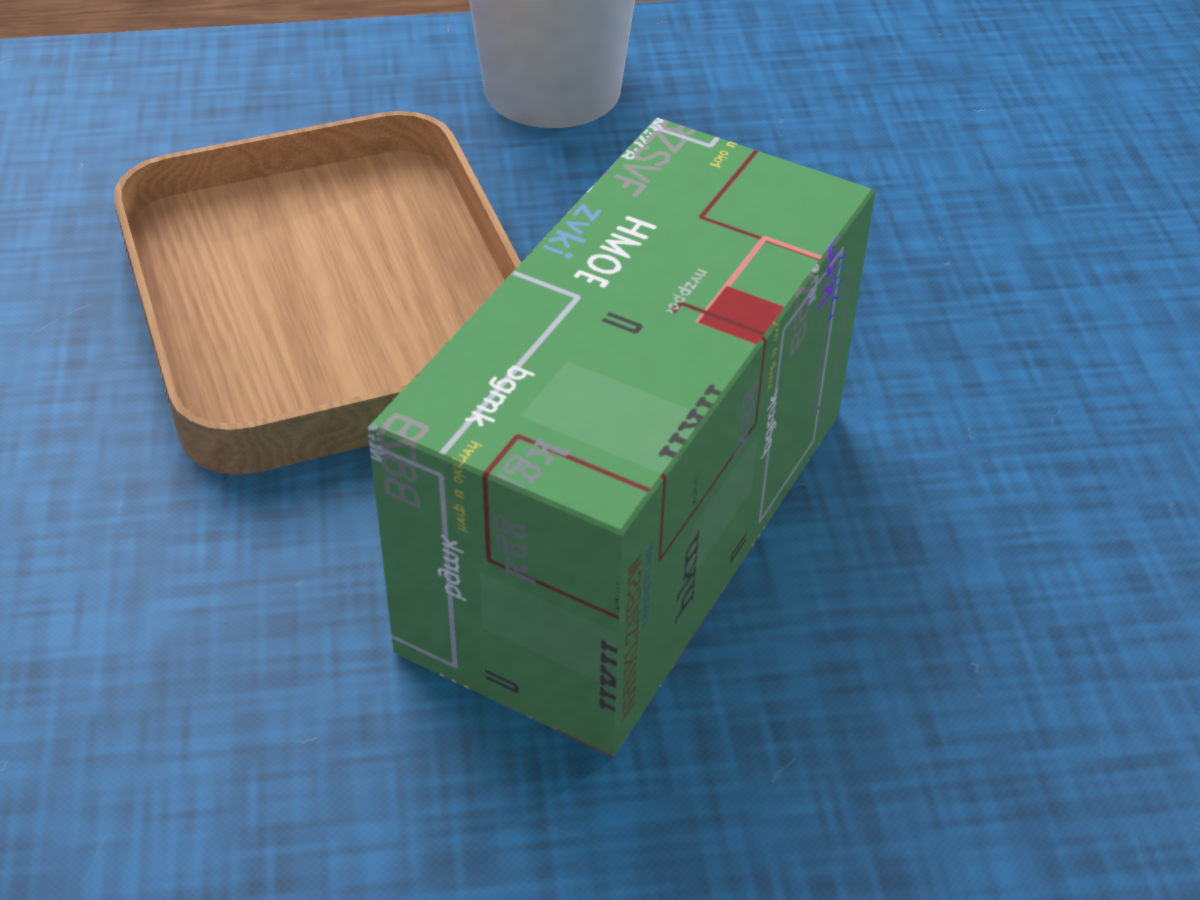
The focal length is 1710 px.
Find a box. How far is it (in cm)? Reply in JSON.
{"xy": [618, 428], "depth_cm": 35.3}
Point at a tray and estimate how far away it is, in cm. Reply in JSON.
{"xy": [305, 279], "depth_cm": 49.9}
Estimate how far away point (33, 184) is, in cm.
53.3
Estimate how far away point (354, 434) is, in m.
0.452
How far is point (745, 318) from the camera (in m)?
0.377
